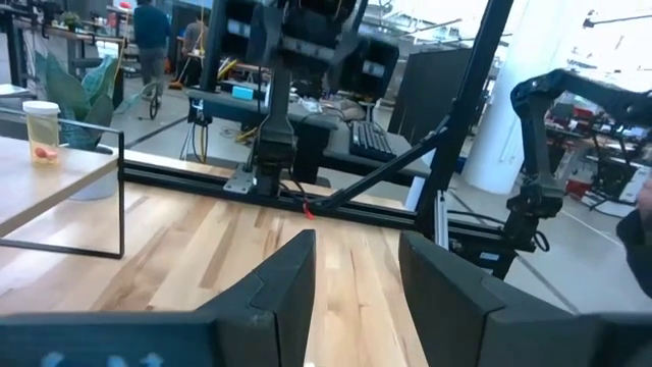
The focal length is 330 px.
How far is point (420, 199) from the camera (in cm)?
71.0
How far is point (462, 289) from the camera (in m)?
0.066
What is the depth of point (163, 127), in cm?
374.4
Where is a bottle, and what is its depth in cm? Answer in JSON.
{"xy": [42, 110], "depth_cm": 32.1}
